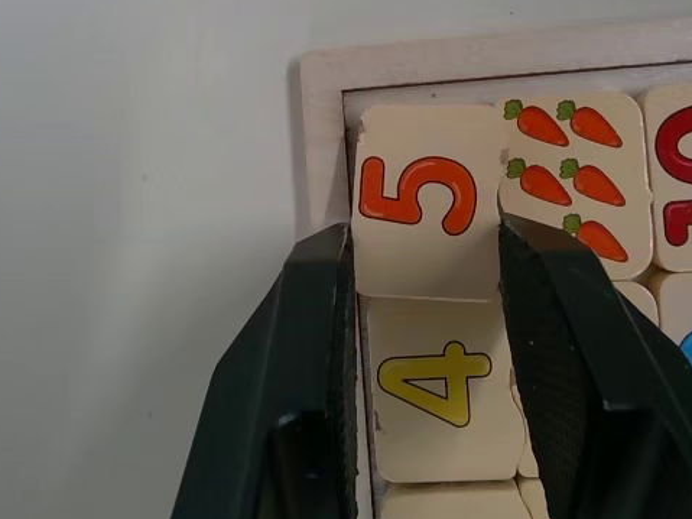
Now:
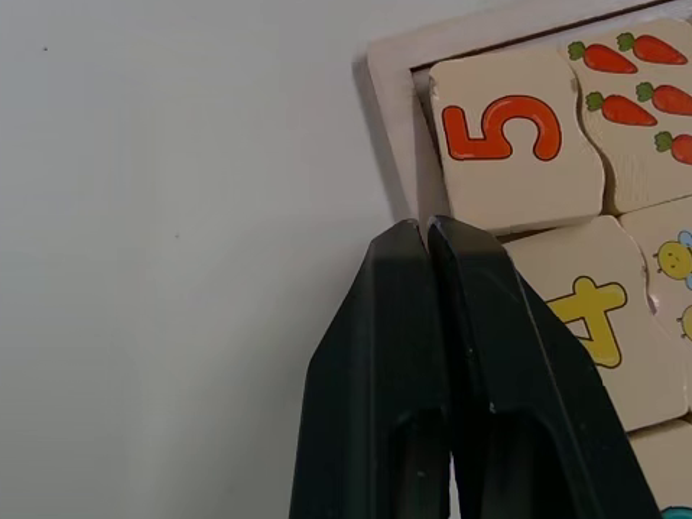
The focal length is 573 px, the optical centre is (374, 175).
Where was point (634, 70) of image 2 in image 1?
[565, 143]
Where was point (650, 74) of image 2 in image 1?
[580, 151]
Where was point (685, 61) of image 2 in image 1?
[619, 144]
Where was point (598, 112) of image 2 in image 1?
[516, 180]
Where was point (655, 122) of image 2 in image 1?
[569, 202]
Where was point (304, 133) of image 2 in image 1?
[224, 137]
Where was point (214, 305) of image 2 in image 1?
[114, 289]
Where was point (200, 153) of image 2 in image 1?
[119, 137]
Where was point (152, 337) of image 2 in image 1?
[54, 306]
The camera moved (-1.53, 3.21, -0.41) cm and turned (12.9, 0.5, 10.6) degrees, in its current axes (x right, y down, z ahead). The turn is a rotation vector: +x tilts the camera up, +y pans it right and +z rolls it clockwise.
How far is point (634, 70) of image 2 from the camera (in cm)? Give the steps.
In image 1: (565, 143)
Lens distortion: small
Without the rotation = (565, 143) rotated by (-12.9, -0.5, -10.6) degrees = (563, 238)
Shift in y = 238 - 70 = 168 px
Pixels from centre = 238 - 175 = 63 px
Depth = (focal length * move down - pixels from centre * move ahead) / shift = (573 * 3.21 - 63 * (-0.41)) / 168 = (1839.33 - (-25.83)) / 168 = 1865.16 / 168 = 11.1 cm
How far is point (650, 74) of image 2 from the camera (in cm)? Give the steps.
In image 1: (580, 151)
Lens distortion: small
Without the rotation = (580, 151) rotated by (-12.9, -0.5, -10.6) degrees = (580, 243)
Shift in y = 243 - 74 = 169 px
Pixels from centre = 243 - 175 = 68 px
Depth = (focal length * move down - pixels from centre * move ahead) / shift = (573 * 3.21 - 68 * (-0.41)) / 169 = (1839.33 - (-27.88)) / 169 = 1867.21 / 169 = 11.0 cm
